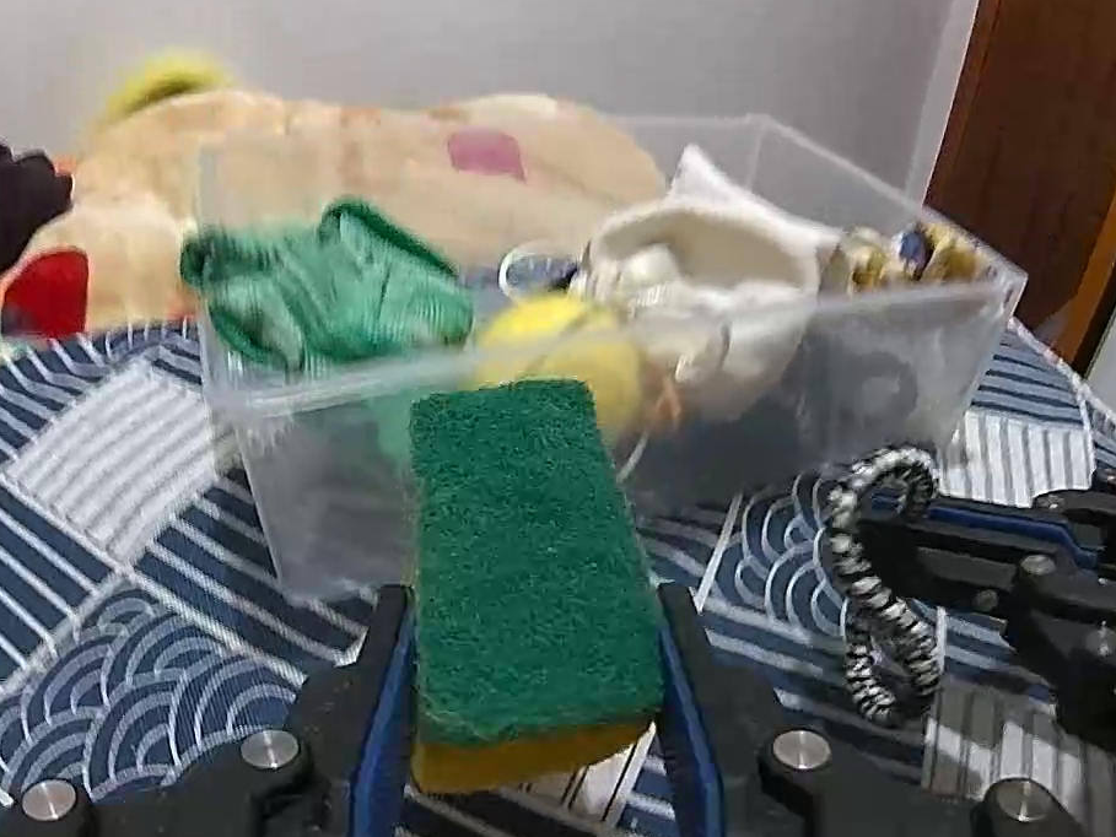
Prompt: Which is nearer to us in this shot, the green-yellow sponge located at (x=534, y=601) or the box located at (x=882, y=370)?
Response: The green-yellow sponge

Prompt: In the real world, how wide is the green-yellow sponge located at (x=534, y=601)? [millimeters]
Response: 35 mm

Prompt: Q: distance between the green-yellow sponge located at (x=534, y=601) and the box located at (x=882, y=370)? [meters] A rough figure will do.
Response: 0.16 m

